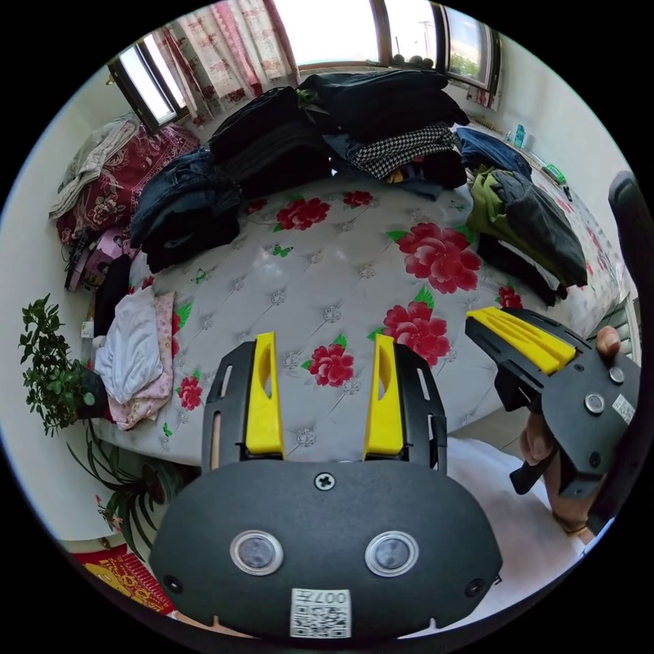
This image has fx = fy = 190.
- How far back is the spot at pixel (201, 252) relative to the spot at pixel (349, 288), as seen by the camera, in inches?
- 4.2 inches.
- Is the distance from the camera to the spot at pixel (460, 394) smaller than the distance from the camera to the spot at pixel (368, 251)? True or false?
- True.
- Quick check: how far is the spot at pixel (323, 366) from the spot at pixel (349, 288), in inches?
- 6.5 inches.
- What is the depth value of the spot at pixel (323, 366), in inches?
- 13.7 inches.
